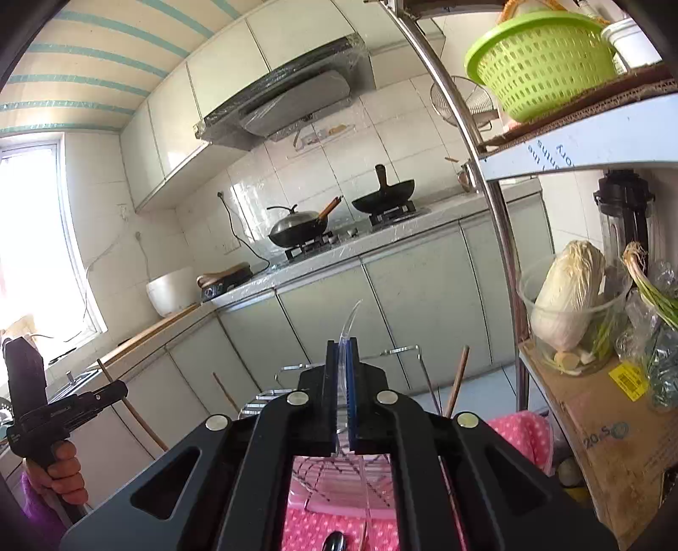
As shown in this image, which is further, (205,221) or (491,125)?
(205,221)

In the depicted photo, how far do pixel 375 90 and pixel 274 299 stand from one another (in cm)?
129.6

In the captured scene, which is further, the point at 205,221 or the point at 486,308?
the point at 205,221

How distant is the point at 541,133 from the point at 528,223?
2.621ft

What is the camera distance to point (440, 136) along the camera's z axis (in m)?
1.24

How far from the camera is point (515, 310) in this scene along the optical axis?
0.45 metres

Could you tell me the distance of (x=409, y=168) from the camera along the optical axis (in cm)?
133.3

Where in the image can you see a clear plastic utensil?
(351,318)

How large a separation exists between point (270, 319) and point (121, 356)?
67.3 cm

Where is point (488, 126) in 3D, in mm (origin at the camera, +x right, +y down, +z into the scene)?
(288, -298, 383)

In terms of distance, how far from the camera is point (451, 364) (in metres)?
1.03

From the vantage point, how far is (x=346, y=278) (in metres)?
1.00

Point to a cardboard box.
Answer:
(609, 432)

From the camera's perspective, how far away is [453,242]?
0.88 meters

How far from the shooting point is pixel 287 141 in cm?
142.2

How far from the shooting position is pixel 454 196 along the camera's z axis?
1.18 m

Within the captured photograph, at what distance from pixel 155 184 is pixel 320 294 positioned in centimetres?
127.2

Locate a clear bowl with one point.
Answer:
[542, 338]

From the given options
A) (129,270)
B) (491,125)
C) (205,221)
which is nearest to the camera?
(491,125)

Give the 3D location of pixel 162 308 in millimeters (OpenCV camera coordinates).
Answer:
(-1012, 166, 1233)
